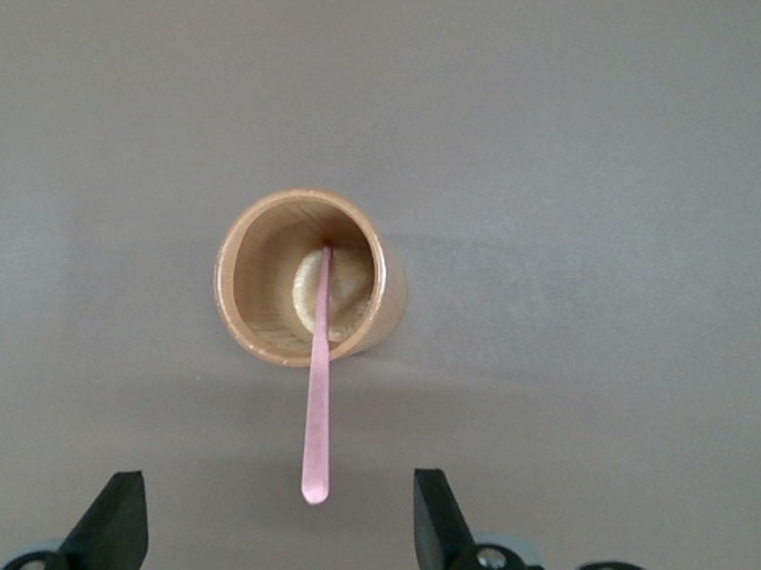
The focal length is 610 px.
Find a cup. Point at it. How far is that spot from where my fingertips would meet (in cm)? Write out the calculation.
Where the fingertips would meet: at (278, 493), depth ≈ 16.4 cm
Cup: at (271, 249), depth ≈ 34.2 cm
Forward = object depth - fingertip depth = 34.2 - 16.4 = 17.8 cm
Right of the fingertips ≈ -1.6 cm
Down from the fingertips ≈ -7.2 cm
Distance = sqrt(forward^2 + right^2 + down^2) = sqrt(17.8^2 + (-1.6)^2 + (-7.2)^2) = 19.3 cm
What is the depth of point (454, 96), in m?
0.400
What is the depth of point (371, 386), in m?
0.397
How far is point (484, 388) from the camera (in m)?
0.383
